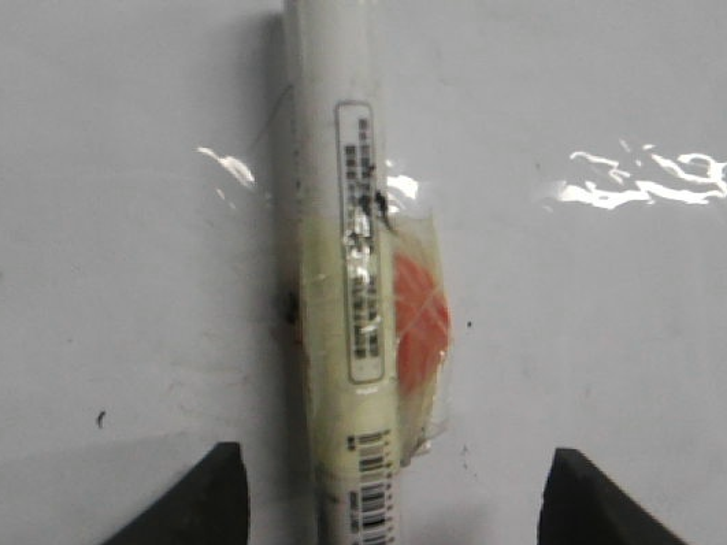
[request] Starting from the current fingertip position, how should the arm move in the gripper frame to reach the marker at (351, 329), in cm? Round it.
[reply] 1 cm left, then 3 cm up, then 1 cm forward
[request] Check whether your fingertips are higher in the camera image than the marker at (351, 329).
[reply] no
